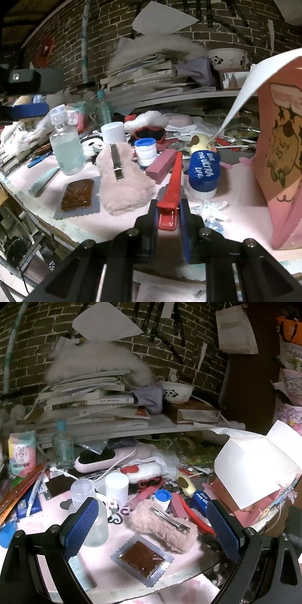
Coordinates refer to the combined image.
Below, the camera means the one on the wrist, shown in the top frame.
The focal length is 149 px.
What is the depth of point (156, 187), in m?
0.167
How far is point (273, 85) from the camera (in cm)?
10.7
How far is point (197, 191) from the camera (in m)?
0.143
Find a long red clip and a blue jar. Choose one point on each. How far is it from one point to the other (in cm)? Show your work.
Long red clip: at (176, 174), depth ≈ 15.7 cm
Blue jar: at (203, 172), depth ≈ 14.5 cm
Difference across the image ≈ 2.7 cm
Depth difference = 15.7 − 14.5 = 1.2 cm
Distance = √(difference across the image² + depth difference²) = √(2.7² + 1.2²) = 3.0 cm
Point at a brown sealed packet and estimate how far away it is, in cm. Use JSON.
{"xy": [78, 195], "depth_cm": 15.2}
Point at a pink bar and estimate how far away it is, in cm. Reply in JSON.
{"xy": [162, 165], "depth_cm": 17.6}
